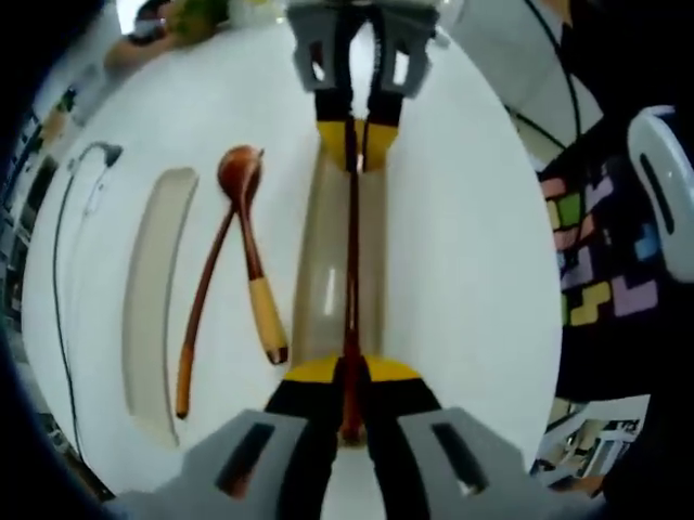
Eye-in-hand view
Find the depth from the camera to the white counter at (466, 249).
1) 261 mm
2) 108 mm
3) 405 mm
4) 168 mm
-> 4
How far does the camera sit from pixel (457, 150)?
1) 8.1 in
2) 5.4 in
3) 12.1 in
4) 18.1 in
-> 1
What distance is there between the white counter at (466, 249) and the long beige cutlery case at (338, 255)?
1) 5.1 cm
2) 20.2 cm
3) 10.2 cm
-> 3
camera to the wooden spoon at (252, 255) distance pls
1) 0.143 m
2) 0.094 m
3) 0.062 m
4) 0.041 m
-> 1
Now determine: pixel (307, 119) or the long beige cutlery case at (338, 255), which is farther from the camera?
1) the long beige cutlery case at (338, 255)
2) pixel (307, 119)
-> 2
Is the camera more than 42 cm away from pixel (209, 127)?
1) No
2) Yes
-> 1
